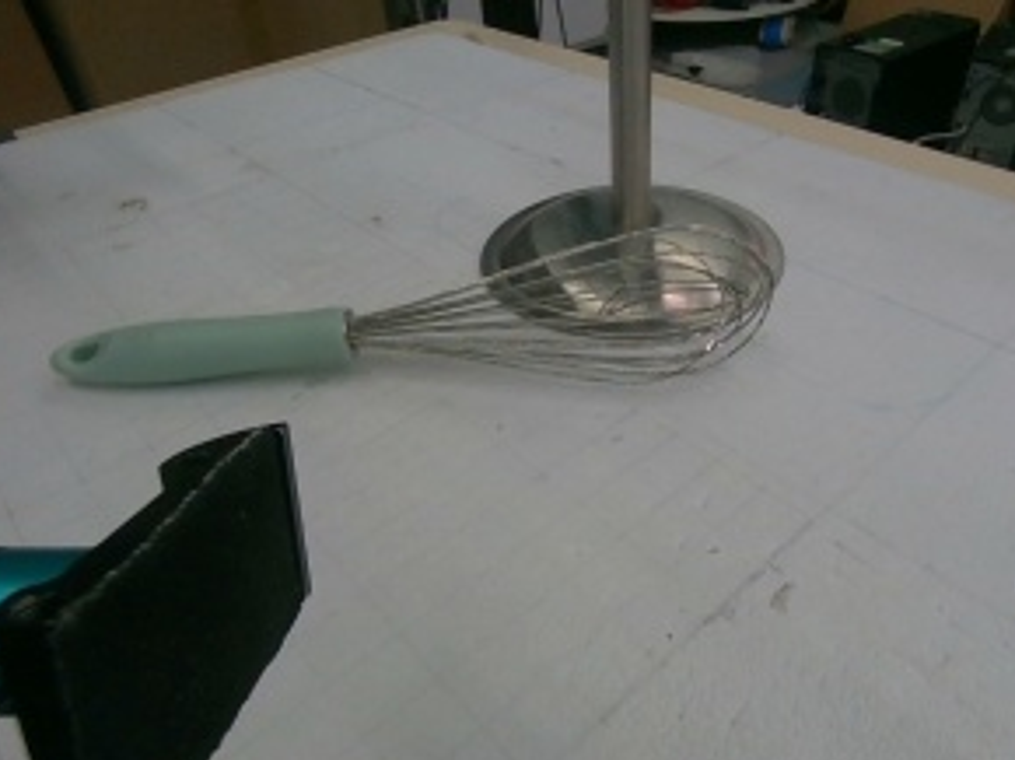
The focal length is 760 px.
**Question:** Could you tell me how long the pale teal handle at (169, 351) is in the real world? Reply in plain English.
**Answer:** Judging from the image, the pale teal handle at (169, 351) is about 11.9 centimeters long.

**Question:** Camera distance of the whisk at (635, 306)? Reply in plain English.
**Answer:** From the viewpoint of this photo, the whisk at (635, 306) is 33.5 centimeters away.

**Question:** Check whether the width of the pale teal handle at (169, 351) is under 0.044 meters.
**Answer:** Yes

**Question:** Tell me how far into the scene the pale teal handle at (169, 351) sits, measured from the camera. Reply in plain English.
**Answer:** The pale teal handle at (169, 351) lies at roughly 30.1 centimeters from the camera.

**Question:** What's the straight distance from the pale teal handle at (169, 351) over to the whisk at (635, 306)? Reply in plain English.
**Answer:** The distance of the pale teal handle at (169, 351) from the whisk at (635, 306) is about 19.2 centimeters.

